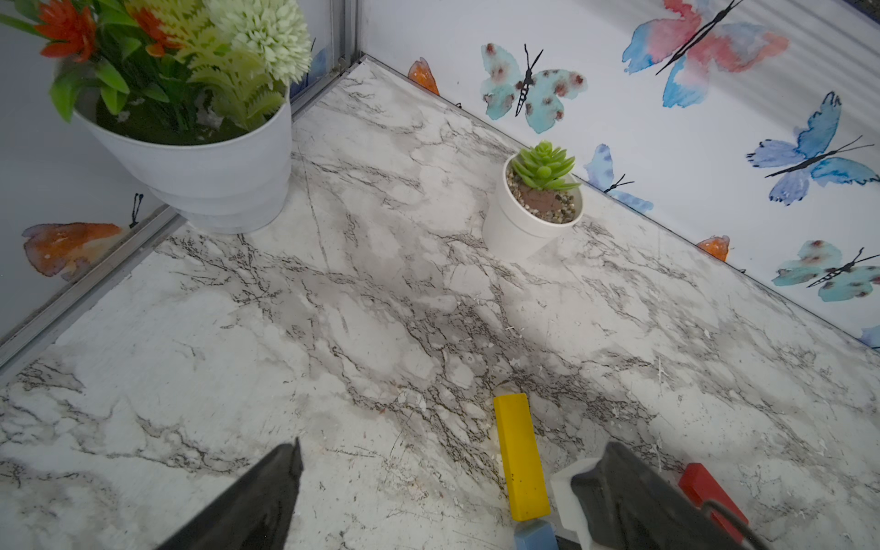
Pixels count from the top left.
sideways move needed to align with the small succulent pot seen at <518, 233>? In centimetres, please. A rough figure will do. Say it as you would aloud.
eight centimetres right

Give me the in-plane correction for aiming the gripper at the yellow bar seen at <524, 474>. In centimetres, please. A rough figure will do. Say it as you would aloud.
seven centimetres right; seventeen centimetres down

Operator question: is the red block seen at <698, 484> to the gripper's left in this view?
no

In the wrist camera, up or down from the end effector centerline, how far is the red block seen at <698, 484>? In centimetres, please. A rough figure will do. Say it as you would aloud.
twenty-one centimetres down

